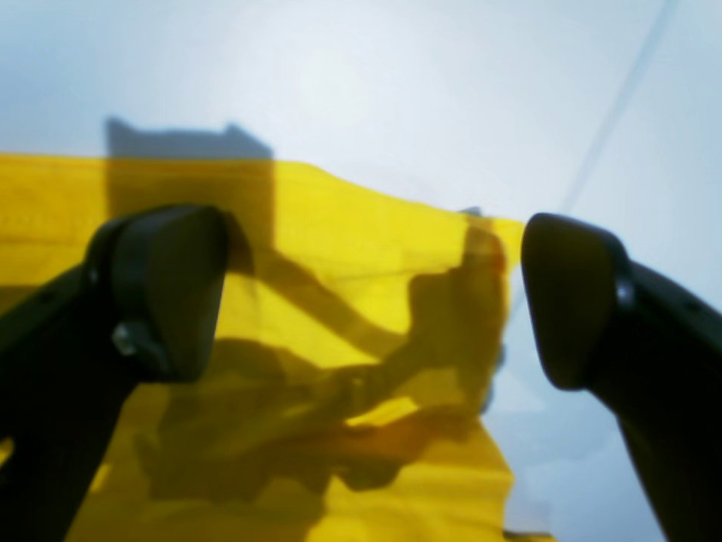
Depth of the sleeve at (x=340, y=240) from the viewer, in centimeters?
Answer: 10.6
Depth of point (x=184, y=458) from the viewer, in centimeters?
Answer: 11.6
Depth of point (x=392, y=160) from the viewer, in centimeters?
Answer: 12.4
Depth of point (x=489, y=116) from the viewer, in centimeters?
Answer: 12.6
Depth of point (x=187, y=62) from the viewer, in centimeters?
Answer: 10.7
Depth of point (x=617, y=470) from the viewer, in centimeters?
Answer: 19.0
